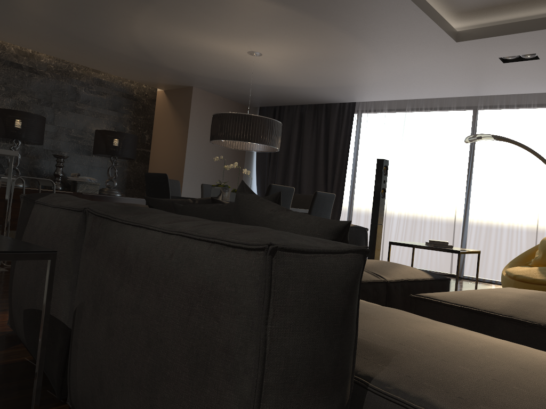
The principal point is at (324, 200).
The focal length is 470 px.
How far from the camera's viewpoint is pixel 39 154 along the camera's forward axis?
256 inches

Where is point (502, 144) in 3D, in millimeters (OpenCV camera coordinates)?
(2484, -779, 6544)

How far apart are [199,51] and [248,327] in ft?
17.4

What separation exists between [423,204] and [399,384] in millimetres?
6243

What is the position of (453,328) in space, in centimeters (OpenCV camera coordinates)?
(41, 41, 149)

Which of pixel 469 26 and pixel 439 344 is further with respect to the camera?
pixel 469 26

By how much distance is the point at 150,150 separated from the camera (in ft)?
25.7

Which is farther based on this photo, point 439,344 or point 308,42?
point 308,42

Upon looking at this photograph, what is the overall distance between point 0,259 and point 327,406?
918mm

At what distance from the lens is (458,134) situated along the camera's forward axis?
6.84 meters

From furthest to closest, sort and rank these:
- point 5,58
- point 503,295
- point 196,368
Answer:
point 5,58
point 503,295
point 196,368

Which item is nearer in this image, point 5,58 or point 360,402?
point 360,402

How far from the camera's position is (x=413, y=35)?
446 cm

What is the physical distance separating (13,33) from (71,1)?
1721 millimetres

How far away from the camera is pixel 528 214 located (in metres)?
6.31

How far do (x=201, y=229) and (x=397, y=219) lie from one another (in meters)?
6.36

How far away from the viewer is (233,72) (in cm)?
631

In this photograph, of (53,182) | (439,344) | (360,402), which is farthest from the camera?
(53,182)

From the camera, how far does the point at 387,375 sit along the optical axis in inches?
41.2

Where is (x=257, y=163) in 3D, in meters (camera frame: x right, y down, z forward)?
(-1.23, -0.66, 8.61)

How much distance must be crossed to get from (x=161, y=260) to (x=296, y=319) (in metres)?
0.42

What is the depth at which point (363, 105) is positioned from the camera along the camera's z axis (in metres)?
7.75

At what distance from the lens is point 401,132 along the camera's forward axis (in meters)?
7.35
